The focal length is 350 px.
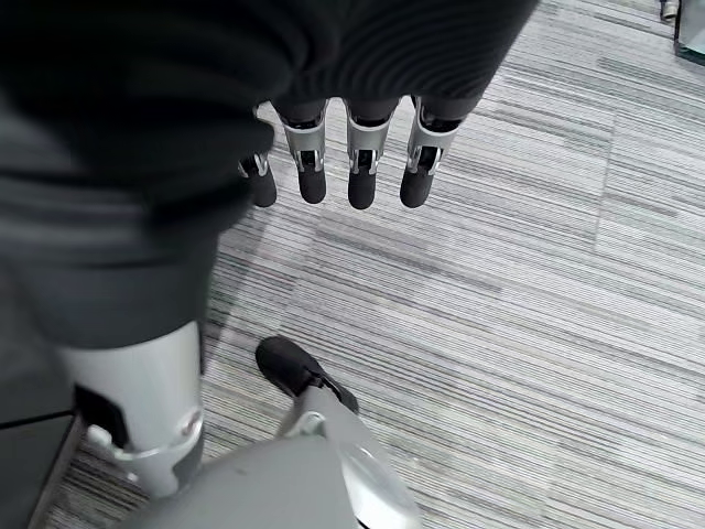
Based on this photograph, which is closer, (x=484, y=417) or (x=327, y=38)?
(x=327, y=38)

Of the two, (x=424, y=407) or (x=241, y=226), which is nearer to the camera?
(x=424, y=407)

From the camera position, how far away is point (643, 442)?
1.696 ft

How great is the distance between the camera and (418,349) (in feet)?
1.853

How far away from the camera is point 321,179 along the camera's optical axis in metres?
0.175

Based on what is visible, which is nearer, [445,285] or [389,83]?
[389,83]

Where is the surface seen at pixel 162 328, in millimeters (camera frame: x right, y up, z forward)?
(-36, -10, 73)

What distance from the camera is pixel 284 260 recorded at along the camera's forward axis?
0.611 meters

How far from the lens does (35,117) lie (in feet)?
0.150

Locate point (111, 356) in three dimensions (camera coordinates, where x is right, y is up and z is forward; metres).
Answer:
(-0.045, -0.015, 0.070)

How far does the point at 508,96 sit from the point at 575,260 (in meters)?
0.341

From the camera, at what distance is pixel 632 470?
51.0cm

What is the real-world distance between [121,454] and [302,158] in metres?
0.127

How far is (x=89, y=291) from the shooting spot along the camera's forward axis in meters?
0.062

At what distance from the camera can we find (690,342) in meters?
0.548

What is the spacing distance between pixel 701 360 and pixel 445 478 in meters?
0.447

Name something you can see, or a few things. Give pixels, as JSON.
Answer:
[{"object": "floor", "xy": [528, 331]}]

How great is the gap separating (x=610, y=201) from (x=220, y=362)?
728mm
